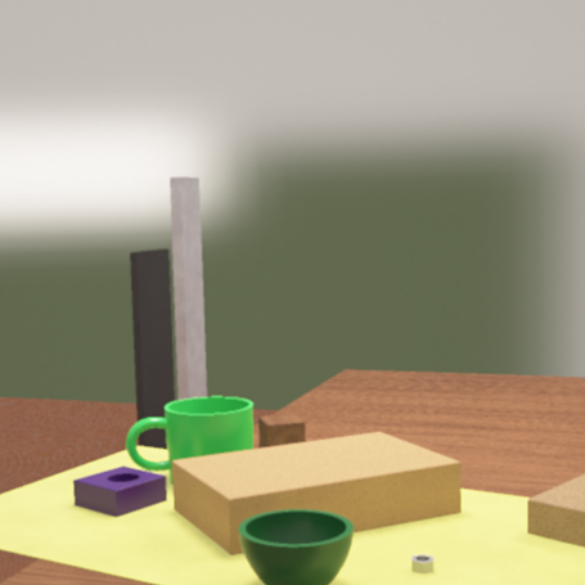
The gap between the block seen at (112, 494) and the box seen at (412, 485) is 2.5 cm.
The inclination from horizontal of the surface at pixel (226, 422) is 90 deg.
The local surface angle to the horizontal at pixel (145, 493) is 90 deg.
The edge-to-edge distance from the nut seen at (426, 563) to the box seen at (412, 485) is 8.5 cm.
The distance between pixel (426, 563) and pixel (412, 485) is 11.7 cm.
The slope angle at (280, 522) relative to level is 82 deg.
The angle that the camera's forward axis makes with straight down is 85 deg.
